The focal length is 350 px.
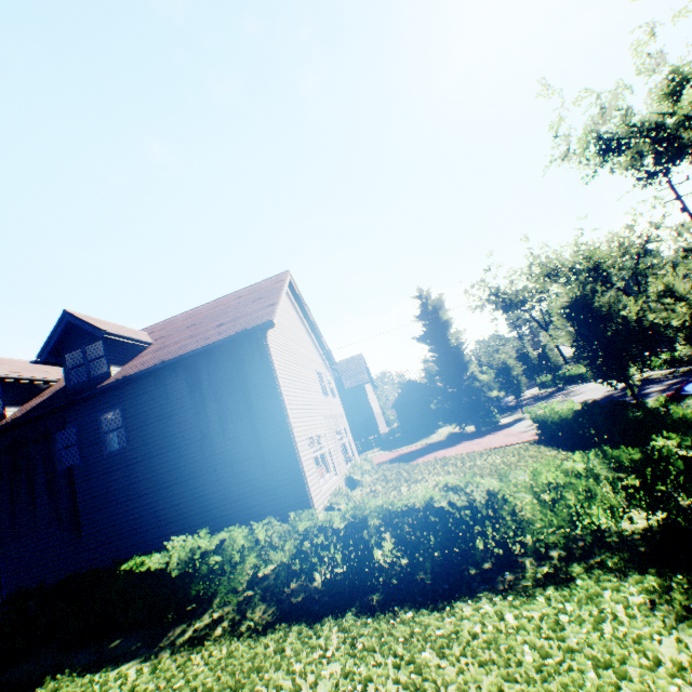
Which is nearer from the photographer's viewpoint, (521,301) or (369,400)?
(369,400)

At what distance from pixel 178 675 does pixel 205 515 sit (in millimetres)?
6630

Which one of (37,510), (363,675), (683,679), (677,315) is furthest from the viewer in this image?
(37,510)

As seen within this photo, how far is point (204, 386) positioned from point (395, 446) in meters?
25.7

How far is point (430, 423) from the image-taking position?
36906mm

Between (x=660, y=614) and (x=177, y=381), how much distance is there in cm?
1334

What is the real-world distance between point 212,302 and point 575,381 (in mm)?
48808

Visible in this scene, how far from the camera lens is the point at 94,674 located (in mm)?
6223

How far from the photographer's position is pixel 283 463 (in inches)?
454

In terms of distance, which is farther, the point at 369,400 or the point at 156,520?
the point at 369,400

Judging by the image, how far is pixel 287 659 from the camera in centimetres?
513

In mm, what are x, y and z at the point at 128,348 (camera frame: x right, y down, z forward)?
(-9367, 116, 14875)

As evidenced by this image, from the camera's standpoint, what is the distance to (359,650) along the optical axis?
491cm

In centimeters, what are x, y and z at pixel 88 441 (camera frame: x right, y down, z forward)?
(-969, 360, 1300)

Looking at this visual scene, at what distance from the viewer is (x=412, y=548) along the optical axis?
6.74m

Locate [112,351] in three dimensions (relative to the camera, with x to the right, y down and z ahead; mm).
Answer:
(-9423, 240, 13992)

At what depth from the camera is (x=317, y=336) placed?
21.1m

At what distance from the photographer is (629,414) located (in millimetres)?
11070

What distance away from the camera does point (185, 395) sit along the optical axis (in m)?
12.6

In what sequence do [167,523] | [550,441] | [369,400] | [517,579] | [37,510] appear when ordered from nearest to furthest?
[517,579] < [167,523] < [37,510] < [550,441] < [369,400]

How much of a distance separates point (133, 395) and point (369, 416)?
28.6 meters

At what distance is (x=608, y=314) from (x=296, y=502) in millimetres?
15911

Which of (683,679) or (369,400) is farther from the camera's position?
(369,400)
